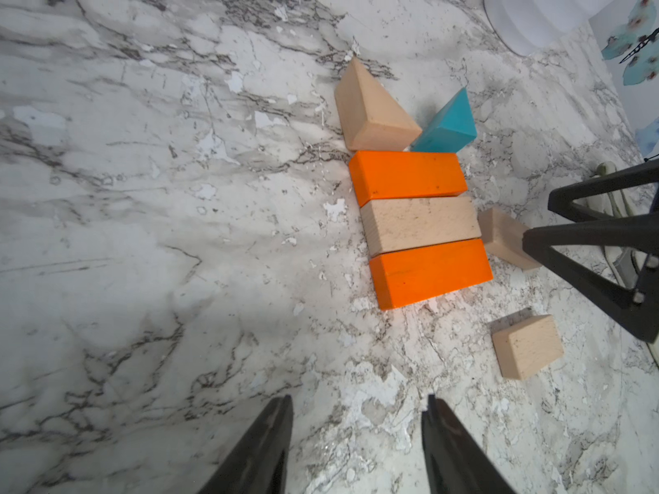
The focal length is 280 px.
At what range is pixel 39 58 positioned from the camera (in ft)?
0.41

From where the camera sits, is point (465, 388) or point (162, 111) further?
point (465, 388)

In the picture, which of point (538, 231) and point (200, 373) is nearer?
point (200, 373)

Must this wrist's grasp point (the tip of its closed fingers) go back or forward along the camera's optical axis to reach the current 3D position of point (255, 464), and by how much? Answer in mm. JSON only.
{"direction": "back", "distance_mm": 28}

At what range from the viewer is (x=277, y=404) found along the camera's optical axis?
0.293ft

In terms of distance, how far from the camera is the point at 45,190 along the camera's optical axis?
11.4 cm

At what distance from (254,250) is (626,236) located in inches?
7.04

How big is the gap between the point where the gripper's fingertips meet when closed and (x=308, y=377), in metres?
0.04

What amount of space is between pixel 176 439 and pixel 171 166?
10.6 centimetres

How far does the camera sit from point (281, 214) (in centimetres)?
14.9

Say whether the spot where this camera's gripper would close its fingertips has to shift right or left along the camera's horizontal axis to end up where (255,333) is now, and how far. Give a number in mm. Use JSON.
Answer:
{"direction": "left", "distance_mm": 42}

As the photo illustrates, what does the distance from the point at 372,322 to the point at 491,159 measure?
192 mm

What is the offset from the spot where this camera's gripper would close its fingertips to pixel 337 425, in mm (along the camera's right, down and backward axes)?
(-4, 29, -38)

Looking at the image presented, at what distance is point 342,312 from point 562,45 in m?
0.55

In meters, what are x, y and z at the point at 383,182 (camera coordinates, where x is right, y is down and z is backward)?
(0.033, -0.036, -0.164)

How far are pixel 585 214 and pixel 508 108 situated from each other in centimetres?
15.1

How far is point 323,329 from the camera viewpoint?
142 mm

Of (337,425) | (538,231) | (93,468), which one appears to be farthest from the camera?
(538,231)

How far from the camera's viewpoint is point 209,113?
14.8 cm

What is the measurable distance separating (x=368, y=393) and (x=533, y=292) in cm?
17.3

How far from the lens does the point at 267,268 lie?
0.14m

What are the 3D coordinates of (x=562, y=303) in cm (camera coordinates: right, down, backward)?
(21.1, 4.8, -23.3)

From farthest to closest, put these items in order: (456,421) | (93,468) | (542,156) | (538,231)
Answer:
1. (542,156)
2. (538,231)
3. (93,468)
4. (456,421)

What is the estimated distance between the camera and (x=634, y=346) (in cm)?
26.7

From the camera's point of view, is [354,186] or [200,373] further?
[354,186]

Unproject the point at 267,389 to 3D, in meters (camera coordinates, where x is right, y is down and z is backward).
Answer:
(-0.027, 0.059, -0.125)

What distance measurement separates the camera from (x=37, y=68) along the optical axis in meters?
0.12
